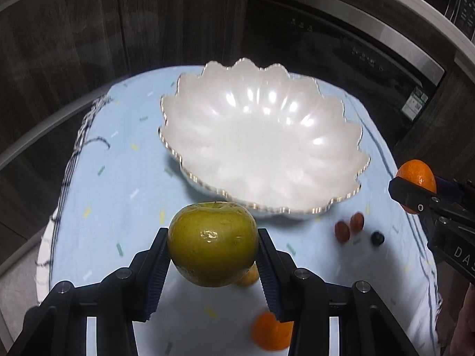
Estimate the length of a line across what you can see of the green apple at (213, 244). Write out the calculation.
Physical size ≈ 4.2 cm
Edge pixels: (168, 247), (257, 242)
Size in pixels = √((257 − 168)² + (247 − 242)²) = 89 px
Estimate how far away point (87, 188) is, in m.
0.248
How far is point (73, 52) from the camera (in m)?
0.333
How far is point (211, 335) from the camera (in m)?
0.172
